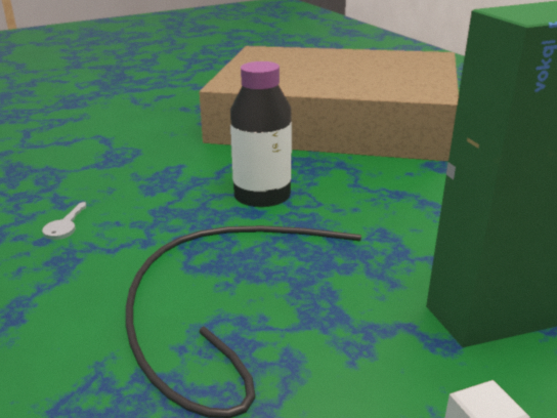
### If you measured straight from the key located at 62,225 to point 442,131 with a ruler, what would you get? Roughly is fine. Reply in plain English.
344 millimetres or so.

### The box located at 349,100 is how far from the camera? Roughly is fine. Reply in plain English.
The camera is 569 millimetres from the box located at 349,100.

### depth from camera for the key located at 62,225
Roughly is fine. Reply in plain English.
Roughly 468 millimetres from the viewpoint.

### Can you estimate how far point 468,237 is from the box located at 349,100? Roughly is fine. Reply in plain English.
About 267 millimetres.

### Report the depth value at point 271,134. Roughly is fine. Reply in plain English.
I'd estimate 472 millimetres.

